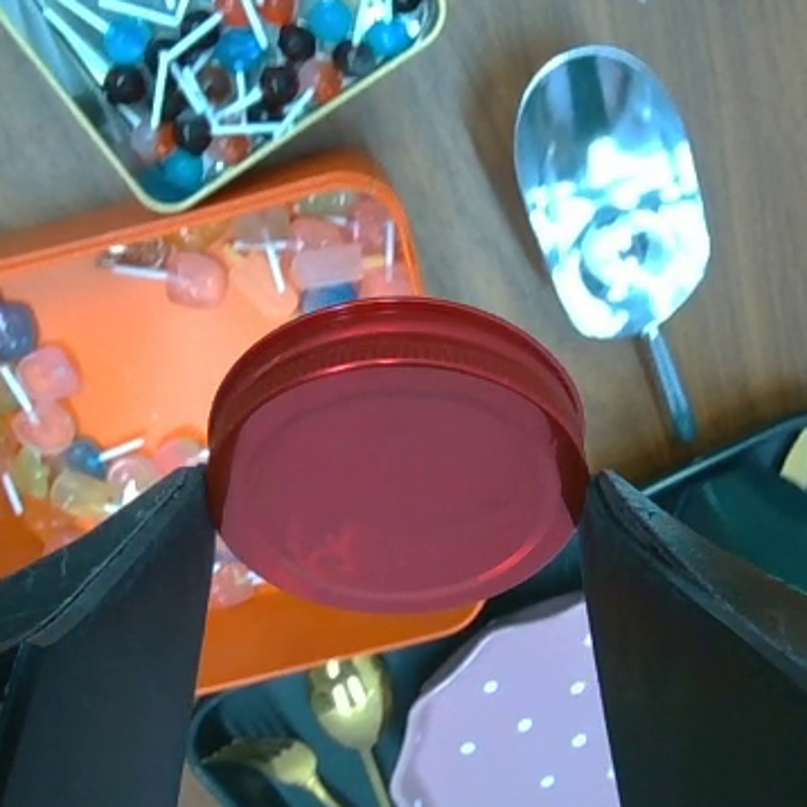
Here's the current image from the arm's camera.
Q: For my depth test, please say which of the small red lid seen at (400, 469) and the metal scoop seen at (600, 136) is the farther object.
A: The metal scoop
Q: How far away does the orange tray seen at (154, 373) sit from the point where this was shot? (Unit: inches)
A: 14.0 inches
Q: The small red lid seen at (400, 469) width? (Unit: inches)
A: 2.3 inches
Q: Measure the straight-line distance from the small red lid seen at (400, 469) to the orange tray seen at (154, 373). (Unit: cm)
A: 23.7 centimetres
